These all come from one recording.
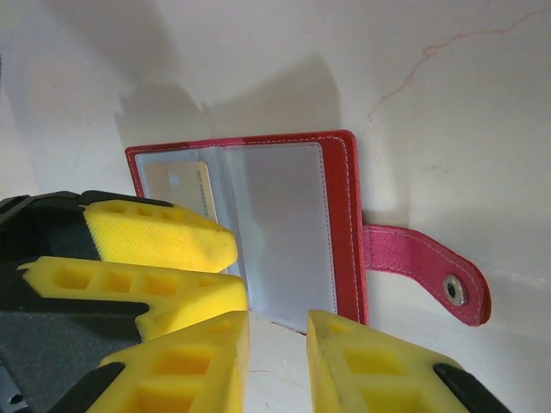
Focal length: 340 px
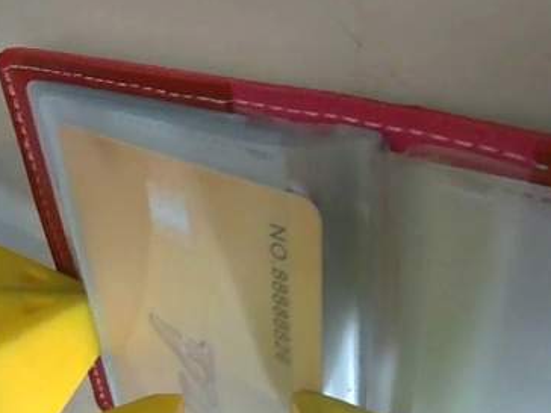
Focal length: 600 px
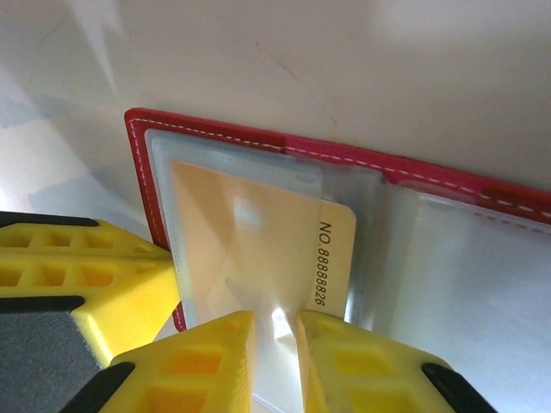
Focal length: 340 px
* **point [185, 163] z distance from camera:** 4 inches
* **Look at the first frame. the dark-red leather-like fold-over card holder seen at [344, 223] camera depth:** 6 inches
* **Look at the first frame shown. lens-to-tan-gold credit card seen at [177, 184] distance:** 8 inches
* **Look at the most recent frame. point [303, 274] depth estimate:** 3 inches
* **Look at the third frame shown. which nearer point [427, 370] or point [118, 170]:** point [427, 370]
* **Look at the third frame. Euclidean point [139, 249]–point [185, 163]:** 2 inches
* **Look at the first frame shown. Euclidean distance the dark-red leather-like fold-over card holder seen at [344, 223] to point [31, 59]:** 11 inches
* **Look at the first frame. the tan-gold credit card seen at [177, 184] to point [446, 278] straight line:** 6 inches
